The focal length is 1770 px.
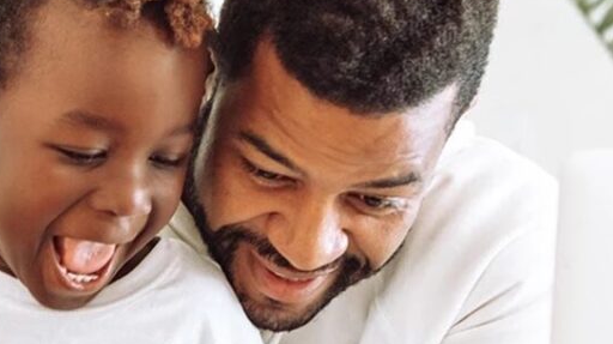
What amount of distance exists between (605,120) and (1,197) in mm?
2124

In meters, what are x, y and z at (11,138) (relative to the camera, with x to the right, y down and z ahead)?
(-0.23, -0.03, 1.40)

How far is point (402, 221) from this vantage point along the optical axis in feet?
4.92

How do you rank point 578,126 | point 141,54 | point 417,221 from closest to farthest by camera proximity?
point 141,54 < point 417,221 < point 578,126

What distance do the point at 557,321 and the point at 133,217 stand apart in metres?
0.43

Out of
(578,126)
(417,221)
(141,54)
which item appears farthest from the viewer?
(578,126)

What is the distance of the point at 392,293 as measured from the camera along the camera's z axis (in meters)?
1.59

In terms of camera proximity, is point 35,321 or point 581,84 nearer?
point 35,321

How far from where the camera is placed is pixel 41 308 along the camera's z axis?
1.49m

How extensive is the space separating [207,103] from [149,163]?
0.14 meters

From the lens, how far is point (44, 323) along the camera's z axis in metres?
1.49

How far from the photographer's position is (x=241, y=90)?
147cm

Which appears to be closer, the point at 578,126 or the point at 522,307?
the point at 522,307

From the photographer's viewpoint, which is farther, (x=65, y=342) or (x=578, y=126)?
(x=578, y=126)

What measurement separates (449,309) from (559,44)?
1.80 metres

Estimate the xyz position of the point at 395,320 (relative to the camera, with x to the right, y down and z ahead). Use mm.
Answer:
(80, 133, 1587)

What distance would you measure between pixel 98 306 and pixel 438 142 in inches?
12.5

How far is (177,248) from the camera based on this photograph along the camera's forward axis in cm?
154

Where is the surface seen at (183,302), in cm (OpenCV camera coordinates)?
(-10, 11, 150)

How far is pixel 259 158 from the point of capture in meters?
1.44

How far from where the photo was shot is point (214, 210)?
4.98 ft

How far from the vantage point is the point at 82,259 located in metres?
1.45

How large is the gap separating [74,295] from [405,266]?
0.31m
